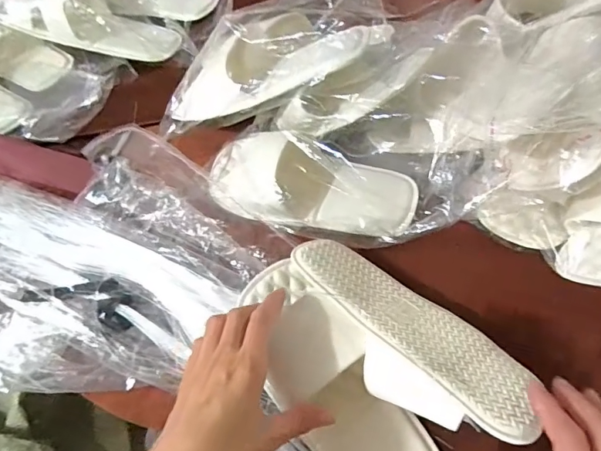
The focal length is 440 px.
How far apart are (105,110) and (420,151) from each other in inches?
16.92

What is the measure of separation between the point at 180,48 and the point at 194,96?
19.9 cm

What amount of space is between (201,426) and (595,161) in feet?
1.131

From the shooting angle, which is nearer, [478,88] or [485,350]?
[485,350]

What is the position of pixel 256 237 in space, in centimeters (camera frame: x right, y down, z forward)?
(-4.5, 1.2, 46.0)

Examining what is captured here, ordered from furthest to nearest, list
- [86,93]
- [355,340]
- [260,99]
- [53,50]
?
[53,50], [86,93], [260,99], [355,340]

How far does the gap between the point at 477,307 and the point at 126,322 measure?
34.1cm

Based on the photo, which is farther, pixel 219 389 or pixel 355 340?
pixel 355 340

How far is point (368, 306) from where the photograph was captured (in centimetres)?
36.4

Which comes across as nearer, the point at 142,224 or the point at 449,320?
the point at 449,320

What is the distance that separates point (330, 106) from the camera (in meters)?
0.481

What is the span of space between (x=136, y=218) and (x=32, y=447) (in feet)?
1.398

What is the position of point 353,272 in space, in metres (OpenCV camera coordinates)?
(0.049, 0.043, 0.401)

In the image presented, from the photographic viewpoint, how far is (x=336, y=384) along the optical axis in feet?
1.249

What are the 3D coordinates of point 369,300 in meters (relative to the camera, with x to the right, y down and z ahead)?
(0.059, 0.064, 0.371)

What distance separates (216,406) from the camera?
29.4cm

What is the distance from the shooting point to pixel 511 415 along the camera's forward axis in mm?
292

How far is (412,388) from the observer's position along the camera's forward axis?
12.65 inches

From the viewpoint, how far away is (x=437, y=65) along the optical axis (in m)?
0.415

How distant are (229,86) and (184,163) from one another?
0.107 meters

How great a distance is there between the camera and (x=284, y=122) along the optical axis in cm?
50.3

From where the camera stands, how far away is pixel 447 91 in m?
0.415

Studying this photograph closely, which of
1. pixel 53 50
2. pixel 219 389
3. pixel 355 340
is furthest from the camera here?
pixel 53 50
